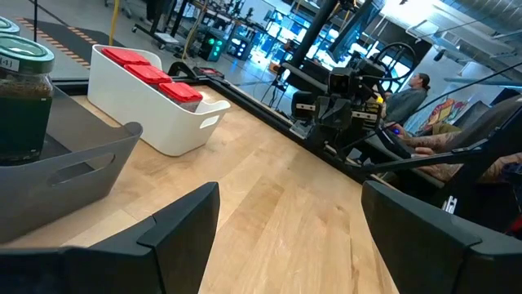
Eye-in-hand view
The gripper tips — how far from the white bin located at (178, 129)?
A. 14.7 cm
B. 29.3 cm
B.
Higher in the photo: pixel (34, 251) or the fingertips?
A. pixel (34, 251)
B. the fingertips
B.
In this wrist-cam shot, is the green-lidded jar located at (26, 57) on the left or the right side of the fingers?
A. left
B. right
A.
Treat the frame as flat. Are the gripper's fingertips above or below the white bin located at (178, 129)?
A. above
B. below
B.
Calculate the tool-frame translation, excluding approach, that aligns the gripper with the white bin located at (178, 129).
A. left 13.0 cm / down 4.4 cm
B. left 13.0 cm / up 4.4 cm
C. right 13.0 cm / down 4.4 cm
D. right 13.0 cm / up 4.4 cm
A.
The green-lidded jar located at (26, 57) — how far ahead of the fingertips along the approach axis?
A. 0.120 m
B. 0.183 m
A.
